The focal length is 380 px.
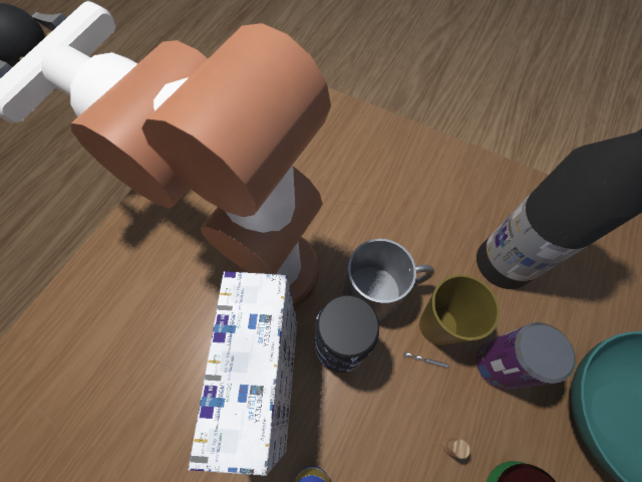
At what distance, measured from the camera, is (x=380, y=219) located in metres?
0.623

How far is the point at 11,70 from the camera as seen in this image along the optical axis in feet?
1.118

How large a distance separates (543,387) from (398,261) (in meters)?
0.262

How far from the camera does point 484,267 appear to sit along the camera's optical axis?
22.51 inches

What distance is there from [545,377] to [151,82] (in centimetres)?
47.0

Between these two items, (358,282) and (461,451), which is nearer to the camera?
(461,451)

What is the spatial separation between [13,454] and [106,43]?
69.44 inches

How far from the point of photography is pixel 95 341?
0.537 m

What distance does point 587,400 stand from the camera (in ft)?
1.655

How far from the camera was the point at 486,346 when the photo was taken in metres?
0.508

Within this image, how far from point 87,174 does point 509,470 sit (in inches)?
60.38

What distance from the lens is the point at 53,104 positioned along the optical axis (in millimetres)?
1532

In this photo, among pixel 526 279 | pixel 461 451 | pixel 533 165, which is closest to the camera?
pixel 461 451

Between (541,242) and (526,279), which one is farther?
(526,279)

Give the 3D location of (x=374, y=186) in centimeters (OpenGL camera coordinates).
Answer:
(9.3, 9.5, -65.0)

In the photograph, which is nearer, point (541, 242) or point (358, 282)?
point (541, 242)

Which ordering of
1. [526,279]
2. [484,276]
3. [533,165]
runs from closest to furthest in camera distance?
[526,279], [484,276], [533,165]

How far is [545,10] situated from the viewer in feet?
5.919

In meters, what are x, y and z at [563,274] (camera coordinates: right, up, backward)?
(0.377, -0.052, -0.585)

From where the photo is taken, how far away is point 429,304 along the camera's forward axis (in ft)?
1.533

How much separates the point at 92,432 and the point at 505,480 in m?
0.516

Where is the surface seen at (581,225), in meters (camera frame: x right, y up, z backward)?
(0.270, 0.016, -0.390)

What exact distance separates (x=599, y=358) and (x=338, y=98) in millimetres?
598
